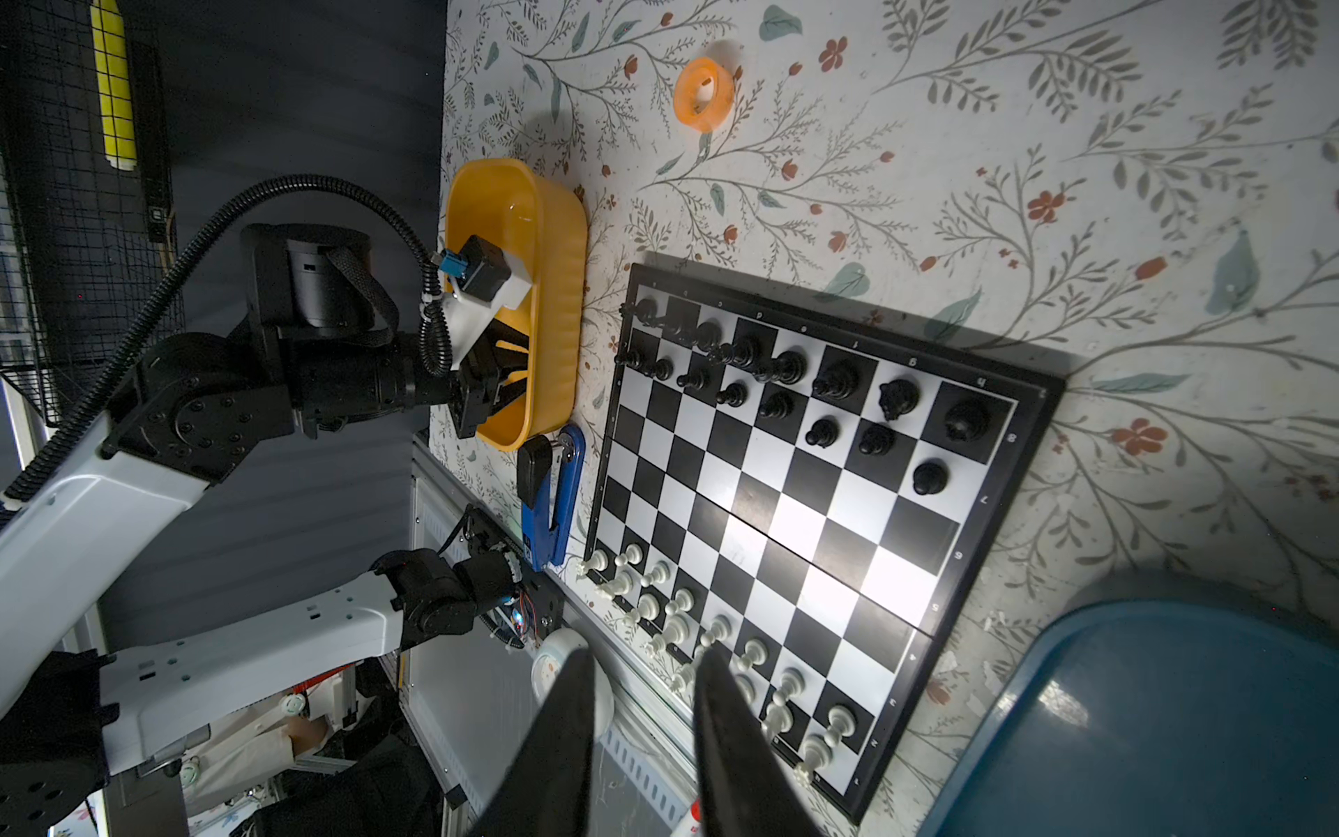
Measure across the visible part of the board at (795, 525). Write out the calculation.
Physical span ≈ 27.6 cm
Opposite edges: (605, 437), (961, 602)
Span in pixels = √((961 − 605)² + (602 − 437)²) = 392 px
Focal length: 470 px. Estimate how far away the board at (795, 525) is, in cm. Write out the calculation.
Distance from the camera = focal length × physical span / span in pixels = 470 × 27.6 / 392 = 33.1 cm
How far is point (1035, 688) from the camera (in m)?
0.239
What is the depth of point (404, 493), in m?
0.794
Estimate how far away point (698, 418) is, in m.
0.351
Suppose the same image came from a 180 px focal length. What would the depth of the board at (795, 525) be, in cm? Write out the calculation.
Distance from the camera = focal length × physical span / span in pixels = 180 × 27.6 / 392 = 12.7 cm
